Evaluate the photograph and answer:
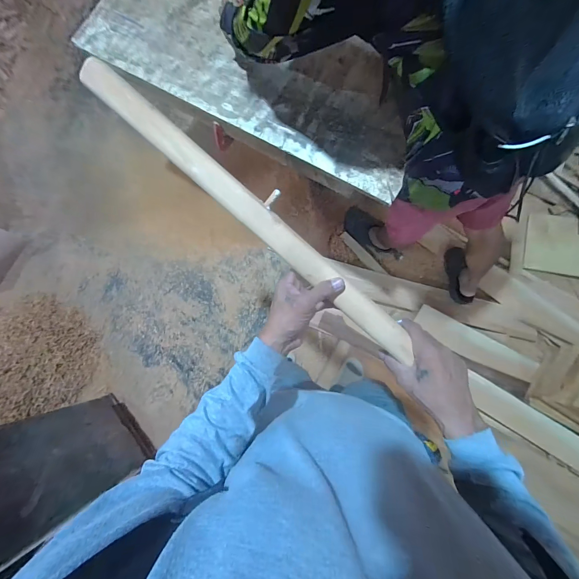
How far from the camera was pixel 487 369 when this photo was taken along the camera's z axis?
1.197 metres

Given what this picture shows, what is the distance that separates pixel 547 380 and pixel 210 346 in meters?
1.412

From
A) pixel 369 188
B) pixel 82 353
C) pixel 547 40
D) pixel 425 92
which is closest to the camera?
pixel 547 40

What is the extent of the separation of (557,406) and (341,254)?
0.992 metres

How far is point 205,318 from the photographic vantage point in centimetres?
140.6

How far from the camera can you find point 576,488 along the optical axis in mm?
1110

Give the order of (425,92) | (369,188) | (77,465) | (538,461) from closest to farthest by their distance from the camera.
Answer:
(425,92), (369,188), (77,465), (538,461)

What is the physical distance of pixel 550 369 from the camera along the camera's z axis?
1.075 m

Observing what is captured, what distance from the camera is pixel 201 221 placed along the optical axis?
1.427 meters

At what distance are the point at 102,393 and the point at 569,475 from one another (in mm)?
2060

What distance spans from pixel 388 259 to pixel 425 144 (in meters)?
0.837

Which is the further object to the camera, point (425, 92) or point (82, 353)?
point (82, 353)

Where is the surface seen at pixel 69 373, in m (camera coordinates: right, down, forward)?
(-1.069, 0.408, 1.372)

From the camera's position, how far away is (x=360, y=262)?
52.71 inches

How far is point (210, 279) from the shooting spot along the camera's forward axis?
1.442 meters

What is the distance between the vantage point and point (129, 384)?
1.403 metres

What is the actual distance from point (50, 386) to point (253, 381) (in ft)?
4.963

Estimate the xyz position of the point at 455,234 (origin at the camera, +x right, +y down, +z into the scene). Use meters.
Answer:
(0.706, -0.235, 1.203)

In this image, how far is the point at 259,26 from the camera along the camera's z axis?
19.84 inches

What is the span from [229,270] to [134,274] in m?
0.511

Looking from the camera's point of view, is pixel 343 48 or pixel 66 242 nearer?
pixel 343 48

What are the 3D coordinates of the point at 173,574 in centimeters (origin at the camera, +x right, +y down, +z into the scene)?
(-6.3, 15.5, 15.3)

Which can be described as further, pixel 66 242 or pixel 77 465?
pixel 66 242
